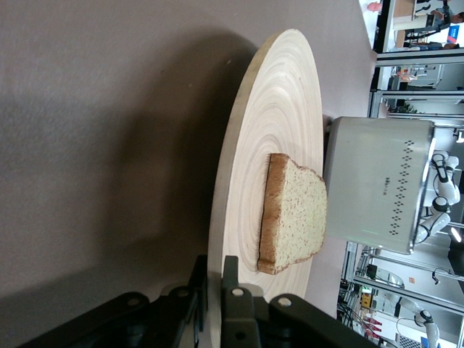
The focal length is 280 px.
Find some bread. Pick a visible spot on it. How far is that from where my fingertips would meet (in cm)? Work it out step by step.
Where the fingertips would meet: pixel (216, 283), depth ~ 16.4 cm
Bread: pixel (295, 196), depth ~ 29.0 cm
Forward = object depth - fingertip depth = 29.0 - 16.4 = 12.6 cm
Right of the fingertips ~ 7.3 cm
Down from the fingertips ~ -4.3 cm
Total distance = sqrt(forward**2 + right**2 + down**2) = sqrt(12.6**2 + 7.3**2 + (-4.3)**2) = 15.2 cm
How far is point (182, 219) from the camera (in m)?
0.201
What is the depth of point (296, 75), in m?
0.272
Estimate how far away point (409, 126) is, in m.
0.481
